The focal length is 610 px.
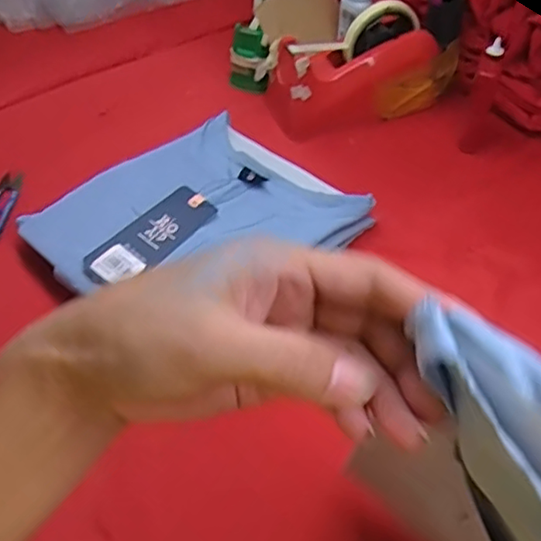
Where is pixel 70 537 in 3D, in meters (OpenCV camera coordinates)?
(-0.130, 0.173, 0.399)

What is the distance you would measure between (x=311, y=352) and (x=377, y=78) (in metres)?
0.562

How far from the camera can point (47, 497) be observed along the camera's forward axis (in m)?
0.243

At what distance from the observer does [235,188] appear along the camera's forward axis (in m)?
0.587

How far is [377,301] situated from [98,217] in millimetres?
406

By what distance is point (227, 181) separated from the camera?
59.0 cm

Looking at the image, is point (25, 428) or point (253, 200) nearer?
point (25, 428)

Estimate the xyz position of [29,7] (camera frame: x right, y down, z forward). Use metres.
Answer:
(-0.337, -0.369, 0.869)

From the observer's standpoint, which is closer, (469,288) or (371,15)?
(469,288)

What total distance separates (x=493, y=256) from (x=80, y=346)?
1.528 ft

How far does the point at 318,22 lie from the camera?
0.782m

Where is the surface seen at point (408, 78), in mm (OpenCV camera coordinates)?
(157, -219, 699)

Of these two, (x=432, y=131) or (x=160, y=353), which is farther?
(x=432, y=131)

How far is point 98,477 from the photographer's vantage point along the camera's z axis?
16.24 inches

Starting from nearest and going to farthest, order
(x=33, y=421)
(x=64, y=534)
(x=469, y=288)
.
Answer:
(x=33, y=421) → (x=64, y=534) → (x=469, y=288)

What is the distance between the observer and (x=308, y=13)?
76.9 cm

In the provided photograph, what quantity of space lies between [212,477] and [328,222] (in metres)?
0.252

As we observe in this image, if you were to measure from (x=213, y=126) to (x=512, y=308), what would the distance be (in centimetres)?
35.3

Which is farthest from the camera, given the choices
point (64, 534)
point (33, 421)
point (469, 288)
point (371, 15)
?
point (371, 15)

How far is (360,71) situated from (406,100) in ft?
0.224

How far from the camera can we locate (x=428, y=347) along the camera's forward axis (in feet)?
0.598

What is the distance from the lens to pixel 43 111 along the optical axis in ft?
2.409

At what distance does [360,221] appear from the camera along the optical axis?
577mm
